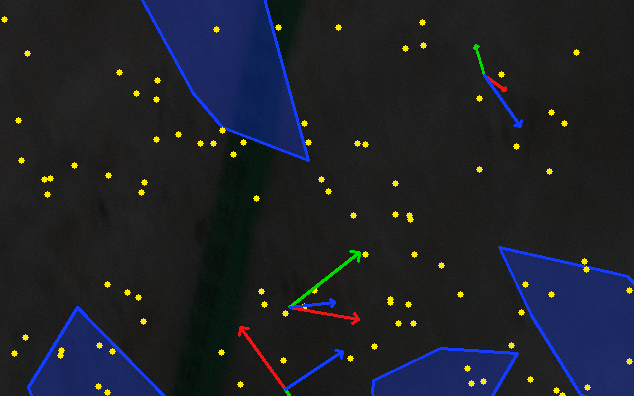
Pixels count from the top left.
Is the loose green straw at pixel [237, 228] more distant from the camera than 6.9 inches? no
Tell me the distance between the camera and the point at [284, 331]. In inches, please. 4.3 inches
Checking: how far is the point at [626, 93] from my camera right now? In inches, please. 4.4 inches
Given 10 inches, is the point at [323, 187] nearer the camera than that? yes
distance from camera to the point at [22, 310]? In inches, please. 4.1 inches
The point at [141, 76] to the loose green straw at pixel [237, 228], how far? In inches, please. 1.4 inches
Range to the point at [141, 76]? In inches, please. 4.1 inches
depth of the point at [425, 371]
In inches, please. 4.4 inches
